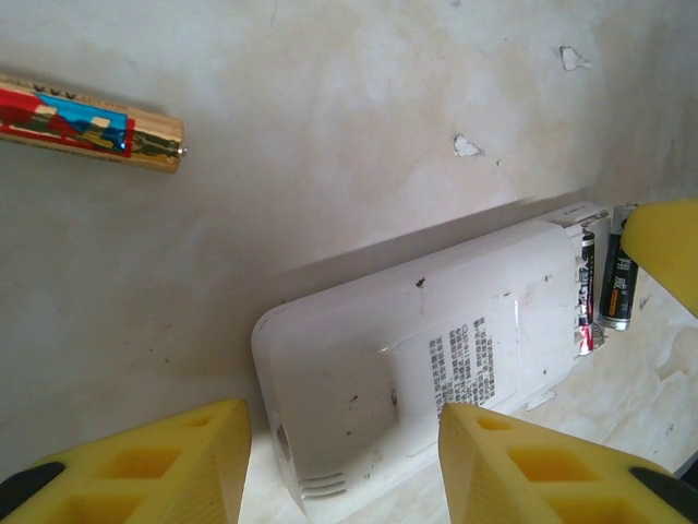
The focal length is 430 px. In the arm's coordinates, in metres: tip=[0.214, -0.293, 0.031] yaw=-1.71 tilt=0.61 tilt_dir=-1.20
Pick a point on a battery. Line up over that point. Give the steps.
Battery: pixel (47, 117)
Where the gripper would land: (345, 422)
Offset right in the image ≈ -0.049 m
Offset up in the image ≈ 0.061 m
Image right, in the arm's axes = (cos(yaw), sin(yaw)) = (cos(-1.71), sin(-1.71)) = (-0.139, -0.990)
Image up, in the arm's axes = (-sin(yaw), cos(yaw)) = (0.990, -0.139)
Move = offset right × image right + offset up × image up = -0.049 × (-0.139, -0.990) + 0.061 × (0.990, -0.139) = (0.067, 0.040) m
Target = tip + move = (0.214, -0.293) + (0.067, 0.040) = (0.281, -0.253) m
Distance to move = √(0.067² + 0.040²) = 0.078 m
Lined up before moving (within 0.02 m)? 0.078 ≥ 0.02, so no
